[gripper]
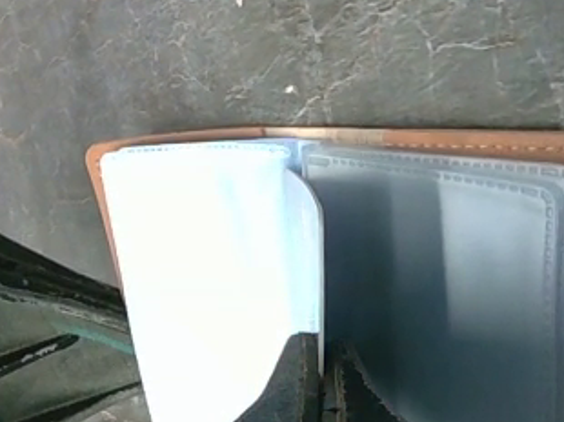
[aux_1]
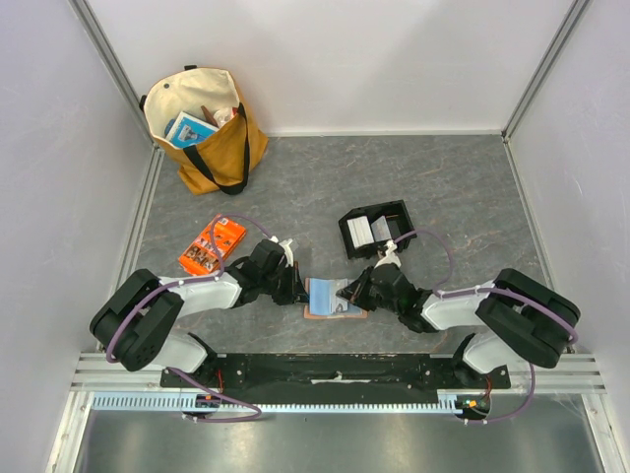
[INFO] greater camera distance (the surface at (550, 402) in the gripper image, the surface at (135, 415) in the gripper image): surface at (135, 415) in the gripper image
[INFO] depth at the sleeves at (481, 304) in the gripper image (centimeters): 12.6
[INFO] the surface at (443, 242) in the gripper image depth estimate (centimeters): 13.1
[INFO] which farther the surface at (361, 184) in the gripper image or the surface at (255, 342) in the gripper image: surface at (255, 342) in the gripper image
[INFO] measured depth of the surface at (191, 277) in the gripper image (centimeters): 19.0
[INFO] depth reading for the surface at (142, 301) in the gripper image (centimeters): 19.9
